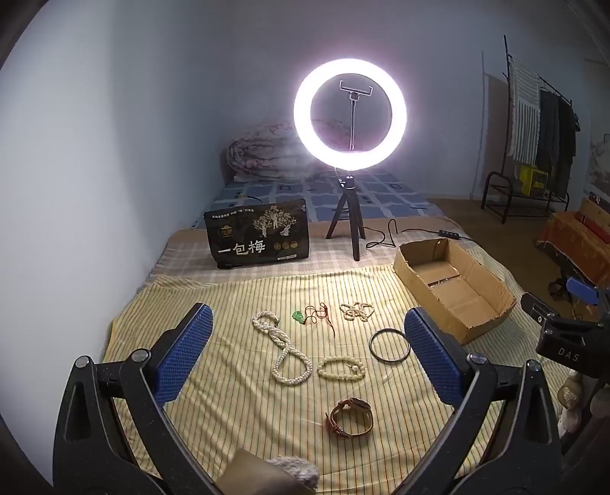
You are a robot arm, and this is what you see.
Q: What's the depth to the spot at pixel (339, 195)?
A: It's 104.4 cm away.
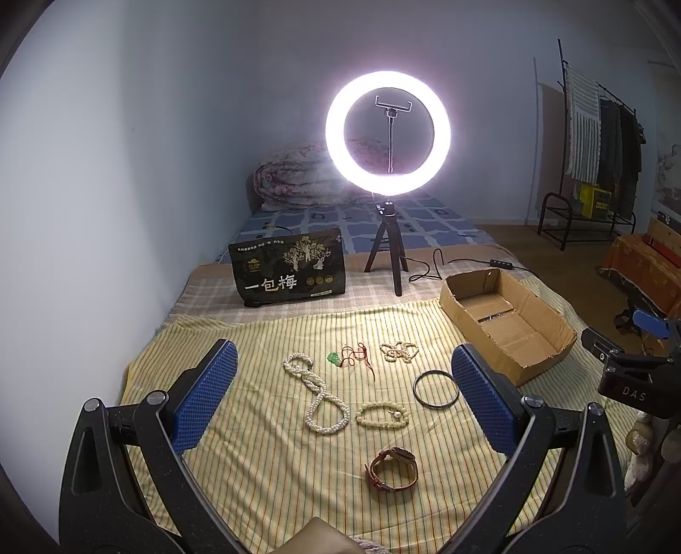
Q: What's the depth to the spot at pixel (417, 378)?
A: It's 36.6 cm away.
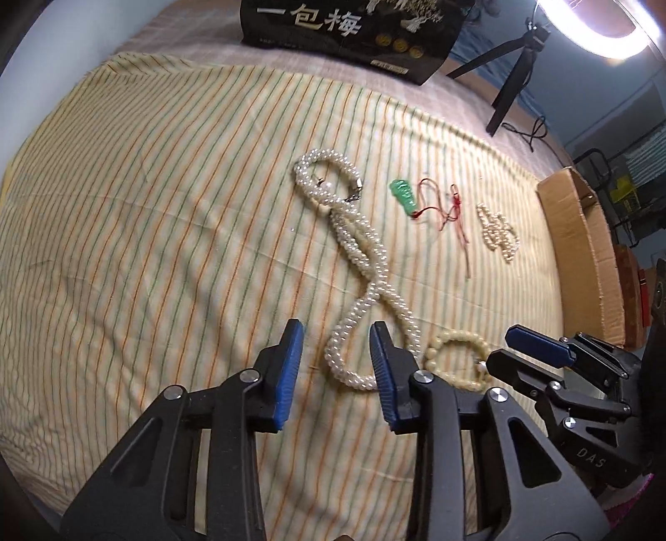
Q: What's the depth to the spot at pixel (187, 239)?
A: It's 13.1 cm away.
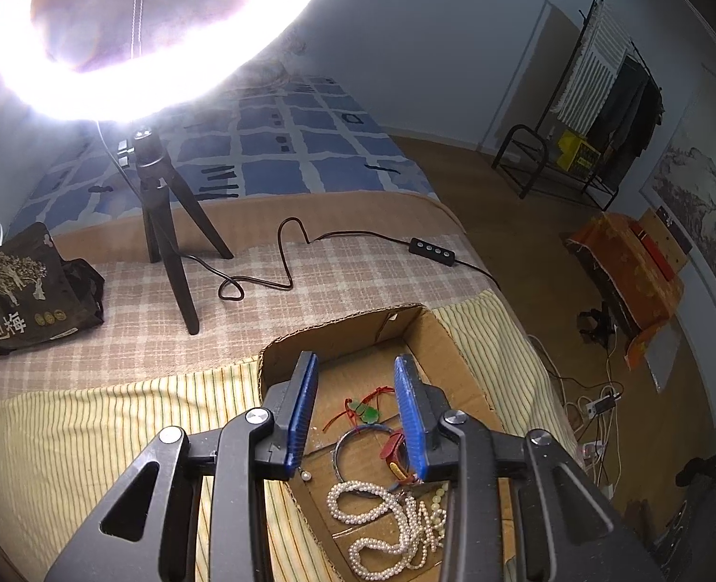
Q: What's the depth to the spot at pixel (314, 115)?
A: It's 73.6 cm away.
